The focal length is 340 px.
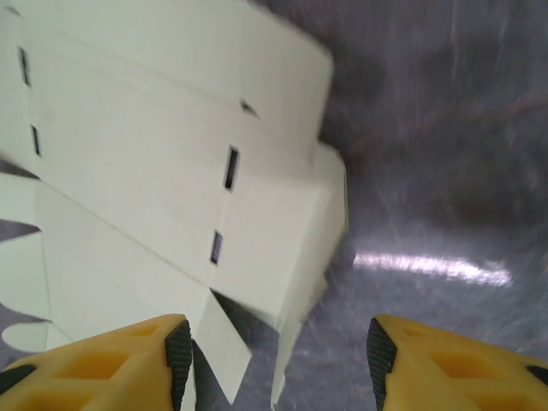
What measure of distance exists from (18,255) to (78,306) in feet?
0.247

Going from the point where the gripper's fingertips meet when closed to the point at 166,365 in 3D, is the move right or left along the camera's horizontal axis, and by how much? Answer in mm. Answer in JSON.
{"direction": "left", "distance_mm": 26}

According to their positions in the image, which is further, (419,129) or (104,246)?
(104,246)

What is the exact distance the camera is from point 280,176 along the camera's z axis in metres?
0.141

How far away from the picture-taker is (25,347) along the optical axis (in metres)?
0.335

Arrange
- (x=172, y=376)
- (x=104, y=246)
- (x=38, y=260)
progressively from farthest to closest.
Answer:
1. (x=38, y=260)
2. (x=104, y=246)
3. (x=172, y=376)

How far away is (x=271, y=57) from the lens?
0.127 metres

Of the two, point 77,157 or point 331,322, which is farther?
point 77,157

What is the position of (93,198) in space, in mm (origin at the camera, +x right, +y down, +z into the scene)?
(-114, -3, 206)

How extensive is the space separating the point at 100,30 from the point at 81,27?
14 mm

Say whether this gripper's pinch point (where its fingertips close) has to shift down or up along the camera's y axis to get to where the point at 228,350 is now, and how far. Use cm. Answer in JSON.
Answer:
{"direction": "down", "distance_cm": 4.5}

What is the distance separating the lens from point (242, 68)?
133mm

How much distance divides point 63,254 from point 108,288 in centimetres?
4.7

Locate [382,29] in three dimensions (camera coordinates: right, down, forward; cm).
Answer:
(3.4, -5.6, 10.7)

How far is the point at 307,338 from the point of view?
0.529ft

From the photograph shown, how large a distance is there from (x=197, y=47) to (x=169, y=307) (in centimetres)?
14.8

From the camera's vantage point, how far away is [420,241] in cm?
12.2

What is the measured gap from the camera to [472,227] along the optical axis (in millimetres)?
113

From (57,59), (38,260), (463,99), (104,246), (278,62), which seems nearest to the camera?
(463,99)

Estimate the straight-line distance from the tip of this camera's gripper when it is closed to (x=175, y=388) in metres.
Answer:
0.030

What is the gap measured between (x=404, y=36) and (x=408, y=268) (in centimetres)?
8.1

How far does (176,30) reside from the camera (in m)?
0.142

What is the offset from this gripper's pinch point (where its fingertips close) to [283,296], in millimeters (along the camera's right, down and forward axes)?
(3, 10, 67)

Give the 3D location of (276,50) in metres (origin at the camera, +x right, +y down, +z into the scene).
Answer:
(-0.001, -0.057, 0.125)

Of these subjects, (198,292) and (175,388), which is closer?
(175,388)

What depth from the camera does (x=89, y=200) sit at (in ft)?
0.686

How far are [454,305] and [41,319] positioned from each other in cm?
33.5
